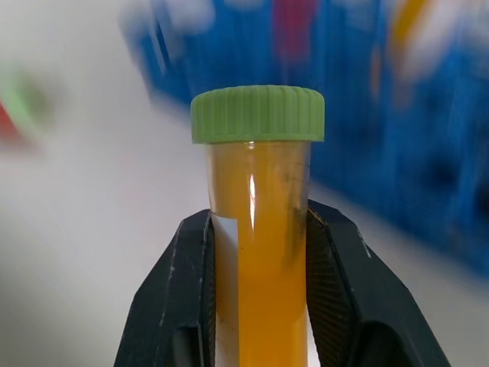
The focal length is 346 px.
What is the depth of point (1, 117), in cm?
23.8
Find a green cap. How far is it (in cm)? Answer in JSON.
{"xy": [258, 113], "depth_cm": 7.4}
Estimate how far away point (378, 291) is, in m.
0.06
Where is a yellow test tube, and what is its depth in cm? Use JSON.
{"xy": [258, 239], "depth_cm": 7.8}
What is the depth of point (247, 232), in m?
0.08
